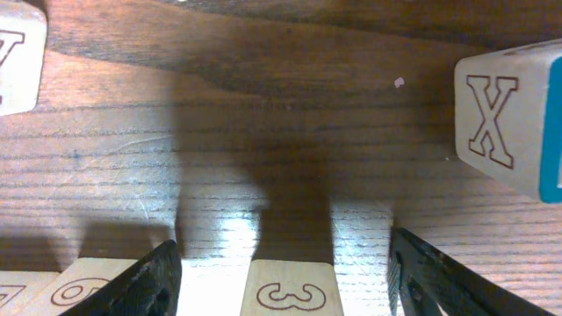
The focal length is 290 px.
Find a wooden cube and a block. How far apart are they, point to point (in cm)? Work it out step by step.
Wooden cube: at (22, 17), depth ≈ 7.3 cm
Block: at (291, 286), depth ≈ 8.8 cm
Gap across the image ≈ 10.3 cm
Depth gap = 8.8 − 7.3 = 1.5 cm
Total distance = √(gap across the image² + depth gap²) = √(10.3² + 1.5²) = 10.4 cm
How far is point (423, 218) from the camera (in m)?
0.093
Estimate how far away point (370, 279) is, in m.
0.101
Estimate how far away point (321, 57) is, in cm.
7.9
